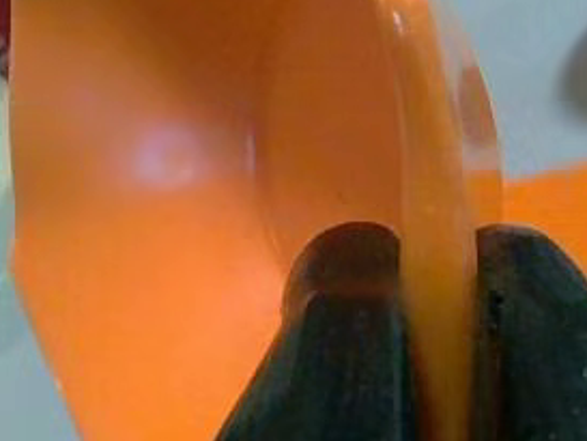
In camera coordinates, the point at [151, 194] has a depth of 22 centimeters.
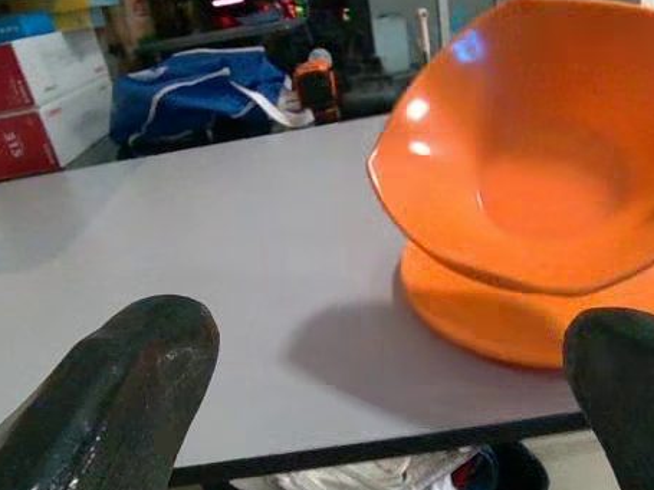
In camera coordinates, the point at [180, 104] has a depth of 97 centimeters.
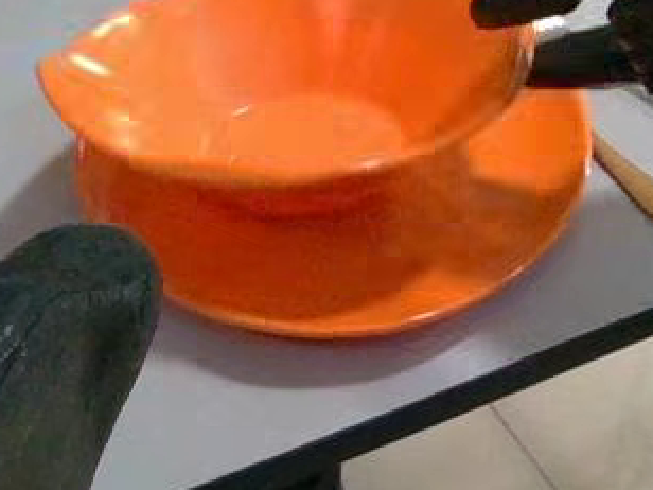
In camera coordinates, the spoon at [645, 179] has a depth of 35 centimeters.
